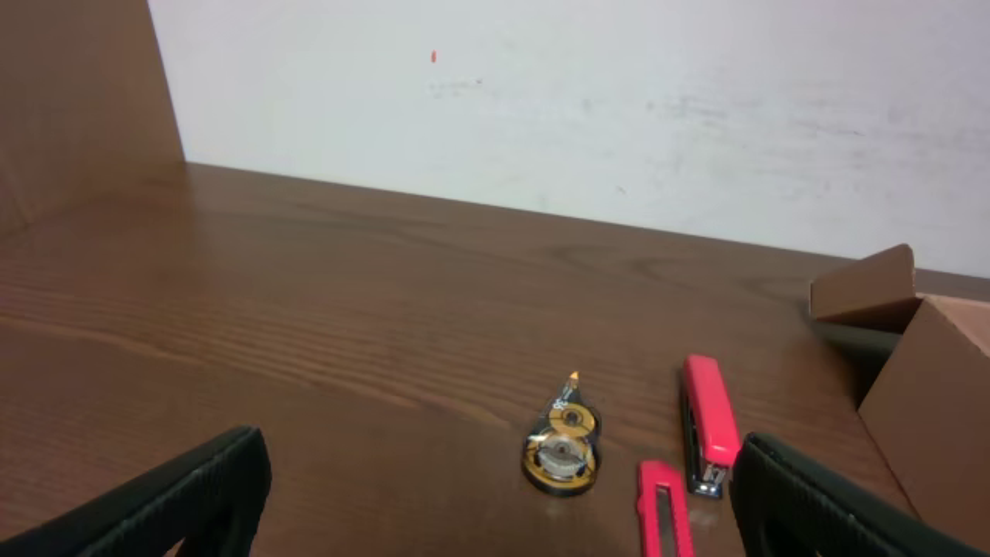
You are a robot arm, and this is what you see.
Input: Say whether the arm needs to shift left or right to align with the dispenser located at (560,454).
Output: right
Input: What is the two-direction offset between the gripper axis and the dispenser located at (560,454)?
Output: 0.036m right, then 0.149m down
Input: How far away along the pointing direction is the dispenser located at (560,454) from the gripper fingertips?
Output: approximately 0.148m
